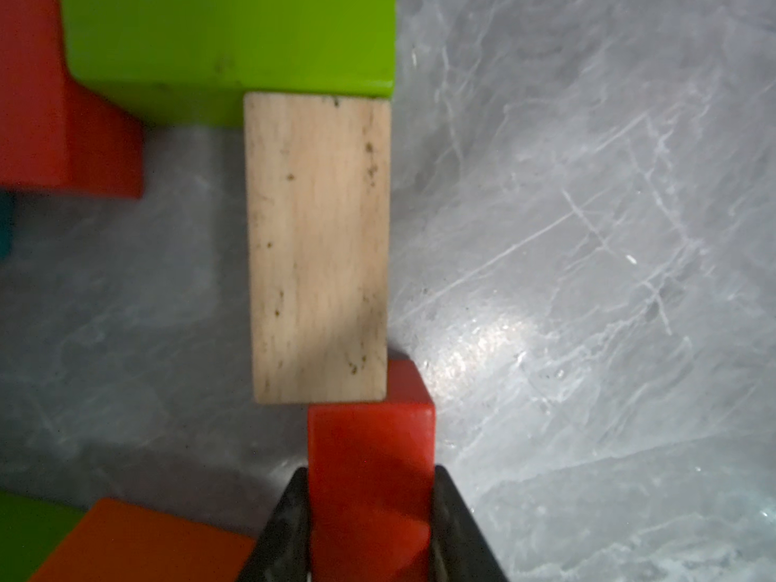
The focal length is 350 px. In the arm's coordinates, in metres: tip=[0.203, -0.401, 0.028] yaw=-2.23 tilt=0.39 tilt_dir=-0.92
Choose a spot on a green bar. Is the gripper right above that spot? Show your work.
Green bar: pixel (229, 30)
Going straight down, the gripper lands at: (381, 483)
Error right in the image ≈ -0.031 m
Error up in the image ≈ 0.097 m
Image right, in the arm's axes = (cos(yaw), sin(yaw)) = (cos(-2.23), sin(-2.23)) = (-0.612, -0.790)
Image up, in the arm's axes = (-sin(yaw), cos(yaw)) = (0.790, -0.612)
Move = error right · image right + error up · image up = -0.031 · (-0.612, -0.790) + 0.097 · (0.790, -0.612) = (0.096, -0.035) m
Goal = tip + move = (0.203, -0.401) + (0.096, -0.035) = (0.299, -0.436) m
Distance to move = √(0.096² + (-0.035)²) = 0.102 m
Lined up (within 0.02 m)? 0.102 ≥ 0.02, so no
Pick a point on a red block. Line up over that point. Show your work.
Red block: pixel (371, 436)
Going straight down, the gripper lands at: (381, 483)
Error right in the image ≈ -0.004 m
Error up in the image ≈ 0.020 m
Image right, in the arm's axes = (cos(yaw), sin(yaw)) = (cos(-2.23), sin(-2.23)) = (-0.612, -0.790)
Image up, in the arm's axes = (-sin(yaw), cos(yaw)) = (0.790, -0.612)
Move = error right · image right + error up · image up = -0.004 · (-0.612, -0.790) + 0.020 · (0.790, -0.612) = (0.018, -0.009) m
Goal = tip + move = (0.203, -0.401) + (0.018, -0.009) = (0.221, -0.410) m
Distance to move = √(0.018² + (-0.009)²) = 0.02012 m
Lined up already (within 0.02 m)? 0.02012 ≥ 0.02, so no
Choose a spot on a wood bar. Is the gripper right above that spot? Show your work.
Wood bar: pixel (319, 250)
Going straight down, the gripper lands at: (381, 483)
Error right in the image ≈ -0.015 m
Error up in the image ≈ 0.058 m
Image right, in the arm's axes = (cos(yaw), sin(yaw)) = (cos(-2.23), sin(-2.23)) = (-0.612, -0.790)
Image up, in the arm's axes = (-sin(yaw), cos(yaw)) = (0.790, -0.612)
Move = error right · image right + error up · image up = -0.015 · (-0.612, -0.790) + 0.058 · (0.790, -0.612) = (0.055, -0.024) m
Goal = tip + move = (0.203, -0.401) + (0.055, -0.024) = (0.258, -0.425) m
Distance to move = √(0.055² + (-0.024)²) = 0.060 m
Lined up (within 0.02 m)? 0.060 ≥ 0.02, so no
